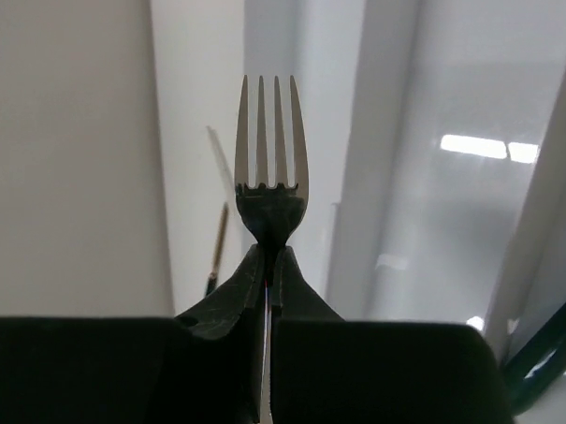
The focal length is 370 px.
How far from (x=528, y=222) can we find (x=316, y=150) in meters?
0.141

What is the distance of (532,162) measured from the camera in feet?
0.467

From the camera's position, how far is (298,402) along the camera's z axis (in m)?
0.029

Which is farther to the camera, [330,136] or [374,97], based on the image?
[330,136]

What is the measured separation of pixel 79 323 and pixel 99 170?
58.0 centimetres

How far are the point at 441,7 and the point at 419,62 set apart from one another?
0.024m

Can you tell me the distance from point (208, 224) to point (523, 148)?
36.2 cm

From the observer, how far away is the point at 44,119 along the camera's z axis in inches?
19.43

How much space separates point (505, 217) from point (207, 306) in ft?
0.437

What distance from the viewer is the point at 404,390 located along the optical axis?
0.030 meters

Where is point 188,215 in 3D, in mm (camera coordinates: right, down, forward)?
(-130, 5, 508)

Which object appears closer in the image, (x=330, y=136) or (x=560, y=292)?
(x=560, y=292)

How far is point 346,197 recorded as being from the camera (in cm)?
18.4

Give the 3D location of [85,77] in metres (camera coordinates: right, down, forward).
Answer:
(-0.274, -0.187, 0.505)

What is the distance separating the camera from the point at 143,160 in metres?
0.580

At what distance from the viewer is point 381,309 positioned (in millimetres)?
222

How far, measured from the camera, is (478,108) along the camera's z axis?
157 mm

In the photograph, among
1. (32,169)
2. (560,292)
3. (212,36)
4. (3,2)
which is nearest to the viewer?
(560,292)

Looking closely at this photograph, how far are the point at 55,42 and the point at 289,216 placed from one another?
0.508m

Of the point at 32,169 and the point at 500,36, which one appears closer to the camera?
the point at 500,36

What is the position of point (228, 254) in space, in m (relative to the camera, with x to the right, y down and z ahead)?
(-0.061, 0.047, 0.415)

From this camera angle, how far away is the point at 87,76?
50.6 centimetres

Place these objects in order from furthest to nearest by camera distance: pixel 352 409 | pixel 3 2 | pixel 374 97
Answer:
pixel 3 2
pixel 374 97
pixel 352 409
